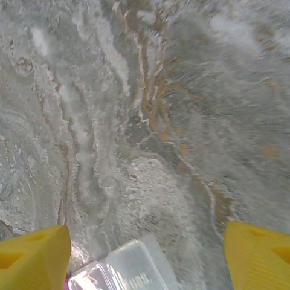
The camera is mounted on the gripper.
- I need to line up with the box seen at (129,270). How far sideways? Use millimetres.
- Just about 11 mm left.
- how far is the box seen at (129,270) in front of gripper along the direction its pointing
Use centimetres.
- 3.5 cm forward.
